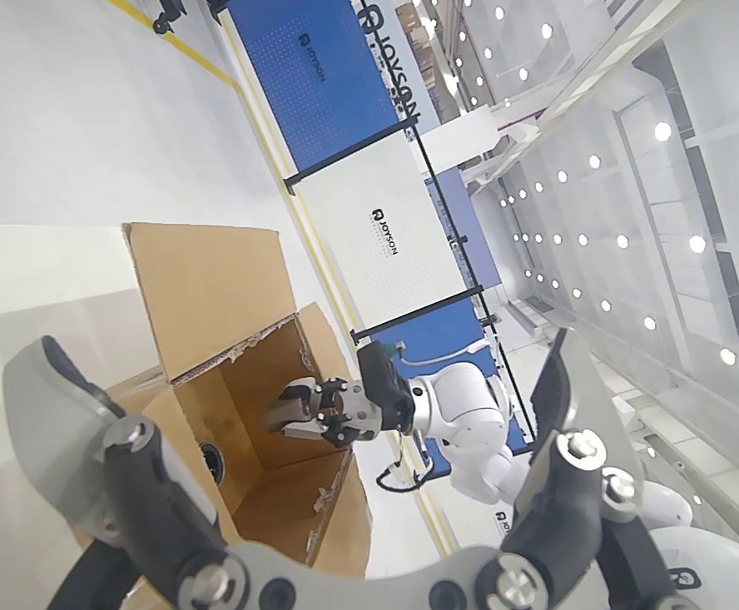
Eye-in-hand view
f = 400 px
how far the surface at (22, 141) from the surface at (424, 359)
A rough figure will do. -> 9 feet.
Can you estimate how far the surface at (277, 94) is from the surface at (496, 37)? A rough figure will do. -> 16 feet.
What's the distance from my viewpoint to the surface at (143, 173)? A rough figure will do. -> 5 feet.
